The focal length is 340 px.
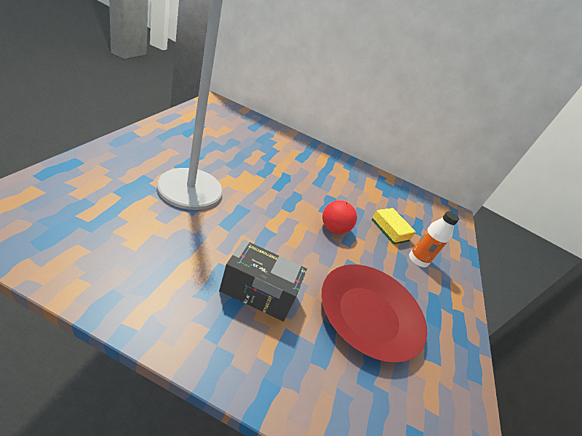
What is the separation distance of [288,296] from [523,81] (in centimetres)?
82.5

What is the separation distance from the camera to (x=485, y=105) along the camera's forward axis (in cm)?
92.3

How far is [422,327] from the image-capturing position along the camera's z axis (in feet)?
2.053

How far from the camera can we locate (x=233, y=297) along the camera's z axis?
1.896ft

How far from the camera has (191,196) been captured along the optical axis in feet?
2.367

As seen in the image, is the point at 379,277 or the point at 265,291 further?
the point at 379,277

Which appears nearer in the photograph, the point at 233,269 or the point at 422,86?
the point at 233,269

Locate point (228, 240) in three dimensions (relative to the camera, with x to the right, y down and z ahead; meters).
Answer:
(-0.124, 0.044, 0.677)

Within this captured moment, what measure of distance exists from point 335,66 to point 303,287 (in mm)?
689

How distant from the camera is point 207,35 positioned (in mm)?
555

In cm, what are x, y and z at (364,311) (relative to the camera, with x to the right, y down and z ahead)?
(13.7, 17.4, 63.7)

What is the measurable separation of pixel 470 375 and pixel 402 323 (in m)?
0.139

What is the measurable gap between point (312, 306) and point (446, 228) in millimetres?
343

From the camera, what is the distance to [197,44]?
69.96 inches

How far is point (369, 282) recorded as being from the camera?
0.691 meters

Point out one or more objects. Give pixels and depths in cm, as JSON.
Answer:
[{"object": "box", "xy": [262, 280], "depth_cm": 53.4}, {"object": "plate", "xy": [374, 313], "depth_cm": 64.0}, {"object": "sponge", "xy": [393, 226], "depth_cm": 82.5}, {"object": "bottle", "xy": [433, 240], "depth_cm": 74.8}]

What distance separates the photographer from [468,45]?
86.9cm

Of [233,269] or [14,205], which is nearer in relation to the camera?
[233,269]
